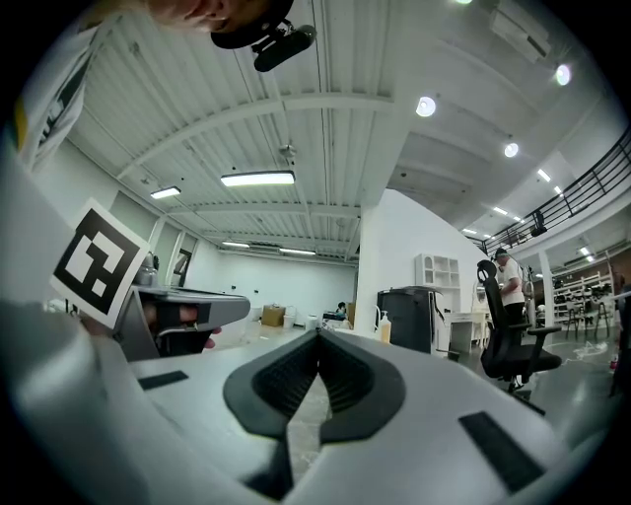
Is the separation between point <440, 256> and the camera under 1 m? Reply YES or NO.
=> NO
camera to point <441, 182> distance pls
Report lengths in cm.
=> 460.2 cm
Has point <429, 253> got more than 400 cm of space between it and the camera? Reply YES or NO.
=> NO
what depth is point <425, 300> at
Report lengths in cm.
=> 134.3 cm
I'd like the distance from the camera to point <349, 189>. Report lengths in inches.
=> 89.8 in
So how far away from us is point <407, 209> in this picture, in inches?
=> 122.8 in
